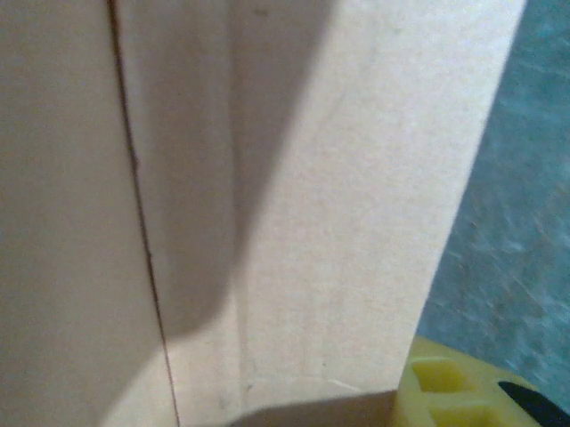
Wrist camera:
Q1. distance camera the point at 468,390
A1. Depth: 6.2 cm.

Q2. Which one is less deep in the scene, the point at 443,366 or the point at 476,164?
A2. The point at 443,366 is in front.

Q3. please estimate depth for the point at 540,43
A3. Roughly 15.1 cm.

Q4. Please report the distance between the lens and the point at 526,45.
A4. Maybe 15.5 cm.

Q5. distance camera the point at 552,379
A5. Around 12.9 cm.

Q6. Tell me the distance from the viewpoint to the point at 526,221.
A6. 14.3 cm.

